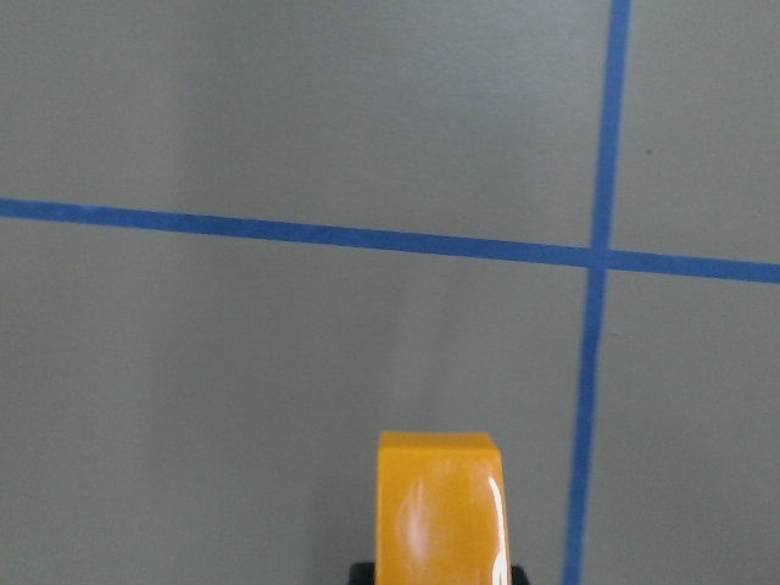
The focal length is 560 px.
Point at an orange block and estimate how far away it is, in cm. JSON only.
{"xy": [440, 482], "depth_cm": 14.9}
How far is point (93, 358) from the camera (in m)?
0.300
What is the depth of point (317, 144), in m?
0.293
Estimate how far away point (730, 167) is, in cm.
28.9
